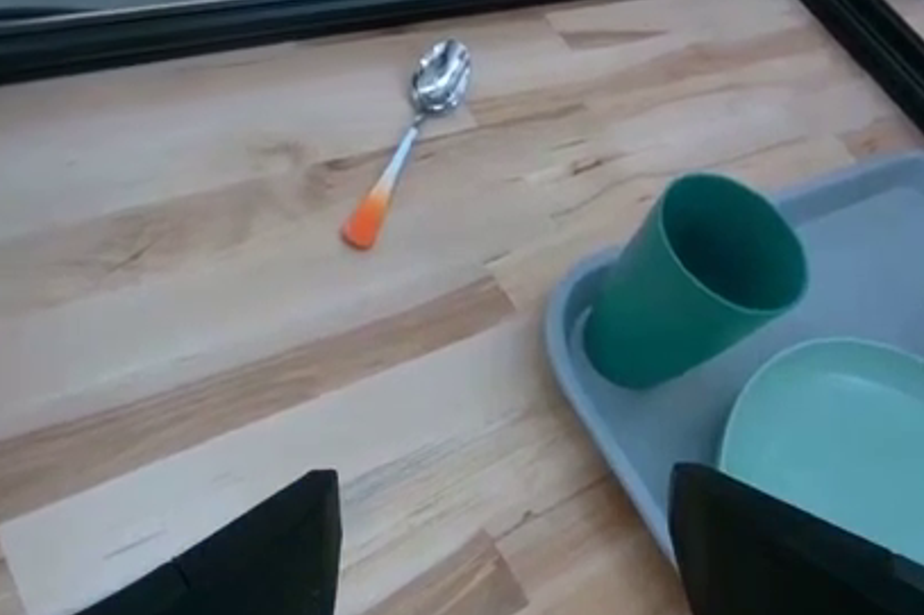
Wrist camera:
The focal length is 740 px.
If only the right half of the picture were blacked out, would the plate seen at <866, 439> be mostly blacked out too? Yes
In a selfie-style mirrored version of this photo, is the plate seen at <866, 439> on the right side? No
